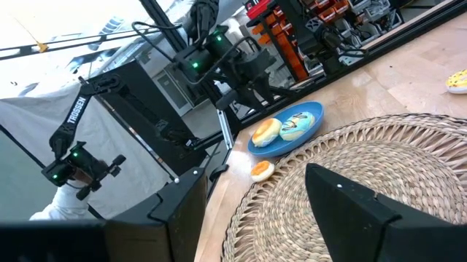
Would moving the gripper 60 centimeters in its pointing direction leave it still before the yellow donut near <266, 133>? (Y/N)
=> N
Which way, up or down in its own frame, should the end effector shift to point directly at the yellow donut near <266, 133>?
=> down
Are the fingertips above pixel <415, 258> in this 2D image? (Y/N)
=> Y
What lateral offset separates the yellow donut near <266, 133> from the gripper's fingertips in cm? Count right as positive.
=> 6.0
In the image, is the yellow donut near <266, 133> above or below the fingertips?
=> above
